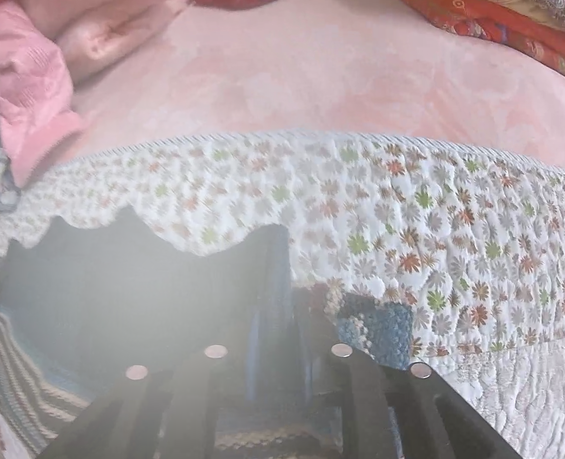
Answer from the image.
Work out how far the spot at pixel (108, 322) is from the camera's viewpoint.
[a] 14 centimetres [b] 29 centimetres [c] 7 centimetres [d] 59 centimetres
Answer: a
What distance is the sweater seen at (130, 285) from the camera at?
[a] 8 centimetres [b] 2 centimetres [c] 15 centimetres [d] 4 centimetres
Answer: c
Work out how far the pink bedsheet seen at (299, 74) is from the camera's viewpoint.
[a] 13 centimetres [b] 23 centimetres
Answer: b
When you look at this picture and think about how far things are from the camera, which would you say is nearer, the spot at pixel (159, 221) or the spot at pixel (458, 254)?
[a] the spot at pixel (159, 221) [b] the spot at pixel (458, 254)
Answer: b
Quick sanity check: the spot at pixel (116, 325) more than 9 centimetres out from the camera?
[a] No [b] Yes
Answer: b
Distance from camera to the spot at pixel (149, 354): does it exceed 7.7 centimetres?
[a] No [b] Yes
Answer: b
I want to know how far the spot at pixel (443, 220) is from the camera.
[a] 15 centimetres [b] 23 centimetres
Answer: a
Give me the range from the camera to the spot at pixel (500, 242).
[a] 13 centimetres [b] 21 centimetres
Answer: a
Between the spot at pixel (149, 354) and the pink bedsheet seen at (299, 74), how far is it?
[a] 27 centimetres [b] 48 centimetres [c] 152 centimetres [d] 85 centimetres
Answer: a
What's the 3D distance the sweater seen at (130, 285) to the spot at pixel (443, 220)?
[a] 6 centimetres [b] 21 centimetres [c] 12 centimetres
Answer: b
